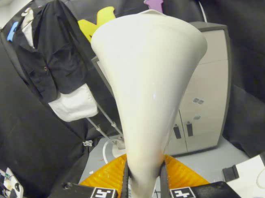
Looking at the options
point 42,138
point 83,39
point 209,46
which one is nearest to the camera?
point 209,46

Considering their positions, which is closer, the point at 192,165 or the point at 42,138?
the point at 192,165

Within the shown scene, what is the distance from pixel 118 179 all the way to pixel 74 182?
5.491 ft

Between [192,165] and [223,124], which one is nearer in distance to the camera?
[223,124]

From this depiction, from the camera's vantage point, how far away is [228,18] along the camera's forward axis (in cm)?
42.4

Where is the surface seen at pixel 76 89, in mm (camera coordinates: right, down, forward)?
(-272, -56, 597)

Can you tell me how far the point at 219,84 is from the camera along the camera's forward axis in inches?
18.80

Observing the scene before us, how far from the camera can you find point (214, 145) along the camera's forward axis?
83.6 centimetres

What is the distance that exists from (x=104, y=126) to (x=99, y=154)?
507 millimetres

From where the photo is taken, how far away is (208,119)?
2.068 feet

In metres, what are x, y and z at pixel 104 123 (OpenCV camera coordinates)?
(-0.346, 0.334, 1.526)

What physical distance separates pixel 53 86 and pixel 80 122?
50.07 inches

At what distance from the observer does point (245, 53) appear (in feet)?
1.52

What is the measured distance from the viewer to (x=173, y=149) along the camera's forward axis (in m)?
0.85

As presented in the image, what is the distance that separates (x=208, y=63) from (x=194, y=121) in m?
0.38

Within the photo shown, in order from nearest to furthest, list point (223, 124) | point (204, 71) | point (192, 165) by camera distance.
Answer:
point (204, 71), point (223, 124), point (192, 165)

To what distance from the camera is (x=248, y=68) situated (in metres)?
0.49

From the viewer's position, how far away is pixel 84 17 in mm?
746

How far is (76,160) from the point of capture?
1435 millimetres

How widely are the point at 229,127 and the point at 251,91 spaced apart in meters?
0.51

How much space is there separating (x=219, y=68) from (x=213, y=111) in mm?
285

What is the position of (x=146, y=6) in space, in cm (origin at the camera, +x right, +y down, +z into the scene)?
(7.6, -77.3, 70.5)

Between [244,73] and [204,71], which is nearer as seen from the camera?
[204,71]
